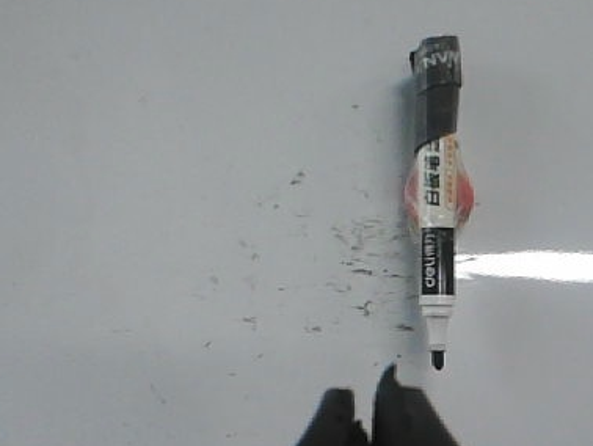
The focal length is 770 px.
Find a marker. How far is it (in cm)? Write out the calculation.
Position in the image: (436, 192)
Endpoints: (424, 39), (450, 314)
Span in pixels = √((450 - 424)² + (314 - 39)²) = 276 px
Actual span ≈ 11.5 cm
Distance from the camera = focal length · actual span / span in pixels = 770 · 11.5 / 276 = 32.1 cm
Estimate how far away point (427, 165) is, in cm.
31.9
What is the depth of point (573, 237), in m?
0.340
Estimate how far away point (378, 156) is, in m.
0.345
